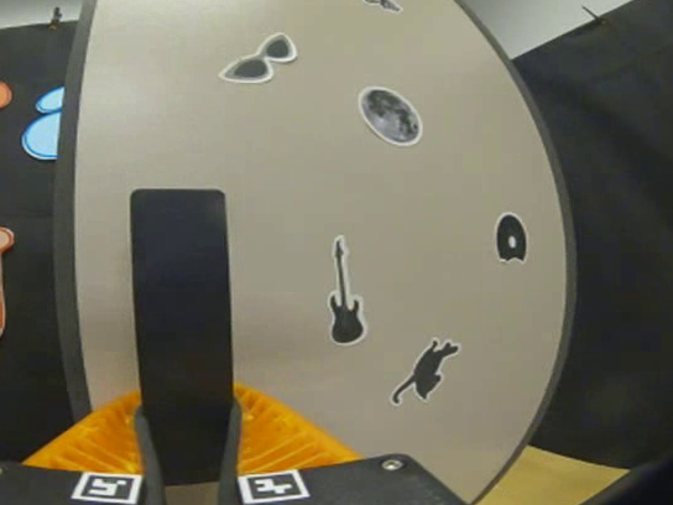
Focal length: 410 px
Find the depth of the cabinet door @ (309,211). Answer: approx. 20.7 cm
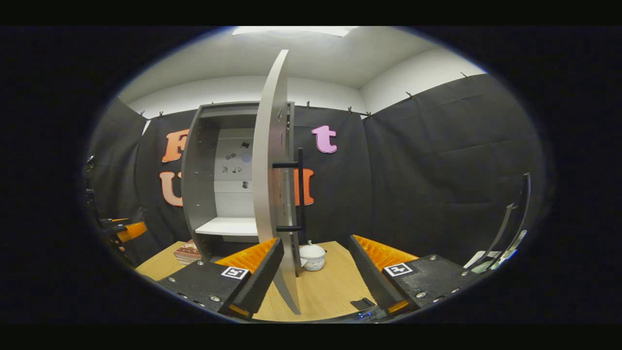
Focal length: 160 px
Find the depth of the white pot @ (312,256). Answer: approx. 67.3 cm
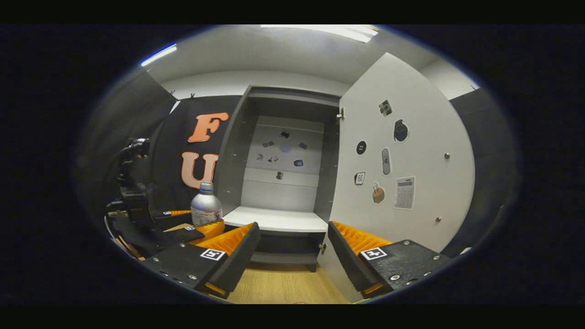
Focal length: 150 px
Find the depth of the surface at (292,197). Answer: approx. 74.4 cm
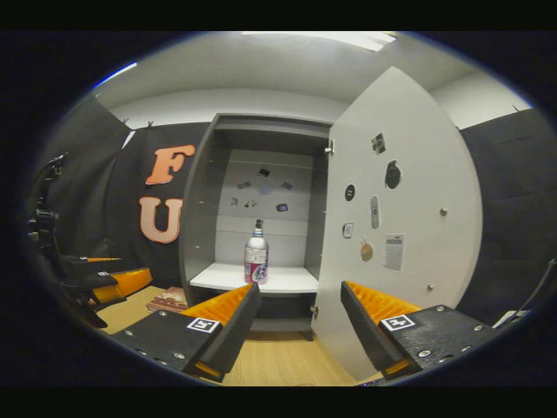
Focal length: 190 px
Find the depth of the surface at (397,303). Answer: approx. 8.4 cm
